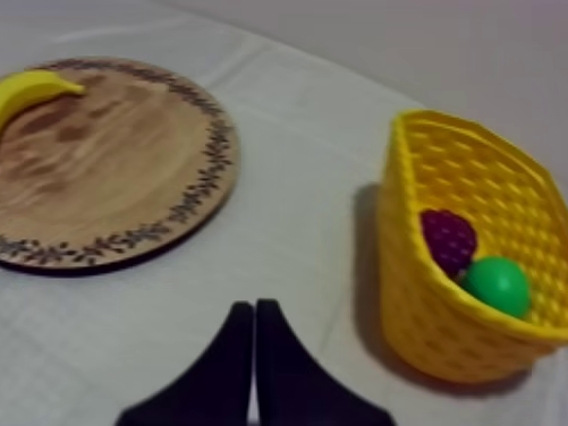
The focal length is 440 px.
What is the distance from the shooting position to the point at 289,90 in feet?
1.79

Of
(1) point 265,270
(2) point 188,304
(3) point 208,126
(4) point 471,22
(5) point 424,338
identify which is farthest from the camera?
(4) point 471,22

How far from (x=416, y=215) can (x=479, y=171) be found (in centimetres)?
18.9

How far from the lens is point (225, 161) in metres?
0.40

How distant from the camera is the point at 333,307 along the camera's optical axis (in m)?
0.34

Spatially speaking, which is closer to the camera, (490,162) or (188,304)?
(188,304)

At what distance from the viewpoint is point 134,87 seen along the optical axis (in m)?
0.46

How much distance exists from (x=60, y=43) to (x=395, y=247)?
0.50 m

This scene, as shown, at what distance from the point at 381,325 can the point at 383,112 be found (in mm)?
332

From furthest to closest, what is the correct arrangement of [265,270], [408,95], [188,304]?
1. [408,95]
2. [265,270]
3. [188,304]

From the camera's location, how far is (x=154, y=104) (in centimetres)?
44.8

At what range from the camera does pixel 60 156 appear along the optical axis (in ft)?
1.20

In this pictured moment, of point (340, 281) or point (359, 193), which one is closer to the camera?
point (340, 281)

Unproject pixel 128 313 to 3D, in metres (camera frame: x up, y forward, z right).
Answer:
(-0.069, 0.285, -0.107)

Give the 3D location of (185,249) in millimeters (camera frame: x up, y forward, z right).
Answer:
(-29, 336, -76)

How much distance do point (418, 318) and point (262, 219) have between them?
0.541ft

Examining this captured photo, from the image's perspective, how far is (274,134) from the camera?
470mm

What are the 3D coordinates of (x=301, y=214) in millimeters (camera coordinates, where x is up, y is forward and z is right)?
(-2, 396, 15)

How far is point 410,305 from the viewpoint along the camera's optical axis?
273 mm

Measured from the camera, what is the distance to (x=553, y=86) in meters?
0.54

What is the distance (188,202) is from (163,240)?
4.8cm

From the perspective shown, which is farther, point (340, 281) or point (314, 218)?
point (314, 218)

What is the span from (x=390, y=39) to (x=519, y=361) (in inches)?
19.34
